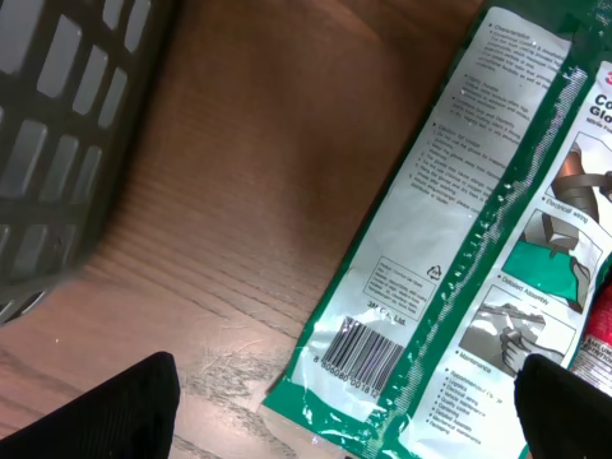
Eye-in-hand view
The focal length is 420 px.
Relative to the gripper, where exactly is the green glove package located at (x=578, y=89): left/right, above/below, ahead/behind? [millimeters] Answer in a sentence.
The green glove package is 129 millimetres to the right, 44 millimetres up and 164 millimetres forward.

